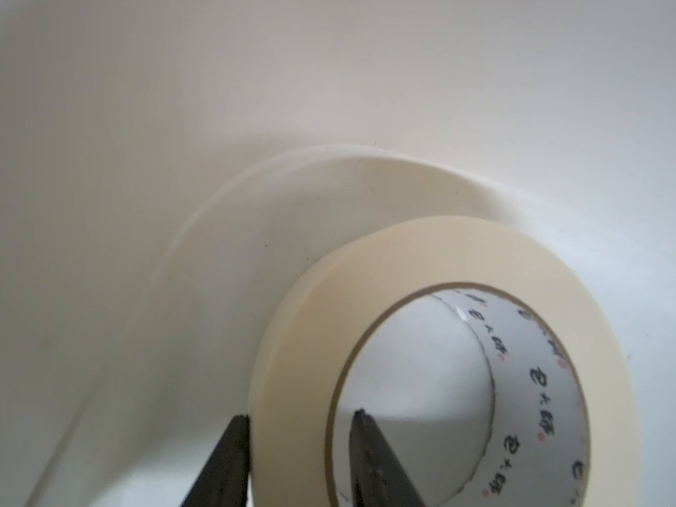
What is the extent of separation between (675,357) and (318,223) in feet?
0.569

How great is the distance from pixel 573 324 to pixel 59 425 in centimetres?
16.0

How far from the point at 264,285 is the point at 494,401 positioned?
0.097m

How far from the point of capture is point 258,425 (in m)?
0.078

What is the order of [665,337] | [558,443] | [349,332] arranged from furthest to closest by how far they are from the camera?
[665,337] > [558,443] > [349,332]

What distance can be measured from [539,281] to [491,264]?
0.016m

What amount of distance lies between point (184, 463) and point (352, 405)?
5.9 cm

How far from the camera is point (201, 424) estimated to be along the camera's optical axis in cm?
10.9

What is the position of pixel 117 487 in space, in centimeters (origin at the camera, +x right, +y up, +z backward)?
(-6.9, -6.8, -9.9)

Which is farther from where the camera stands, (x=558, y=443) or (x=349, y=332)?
(x=558, y=443)

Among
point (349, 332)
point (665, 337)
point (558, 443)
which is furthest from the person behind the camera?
point (665, 337)

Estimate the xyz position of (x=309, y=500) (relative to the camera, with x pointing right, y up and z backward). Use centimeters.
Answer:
(-0.7, -5.4, -7.9)

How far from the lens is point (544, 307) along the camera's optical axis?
10.3 centimetres

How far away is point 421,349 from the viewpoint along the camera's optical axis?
131 millimetres

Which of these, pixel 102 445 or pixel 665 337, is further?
pixel 665 337

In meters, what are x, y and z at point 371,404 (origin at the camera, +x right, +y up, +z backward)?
(0.012, -0.051, -0.125)

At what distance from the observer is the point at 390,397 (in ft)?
0.416

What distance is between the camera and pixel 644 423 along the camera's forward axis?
0.527 ft

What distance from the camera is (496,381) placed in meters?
0.134

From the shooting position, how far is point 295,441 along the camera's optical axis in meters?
0.080

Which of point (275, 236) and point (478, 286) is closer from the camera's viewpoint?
point (478, 286)

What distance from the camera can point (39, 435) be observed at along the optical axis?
97 millimetres
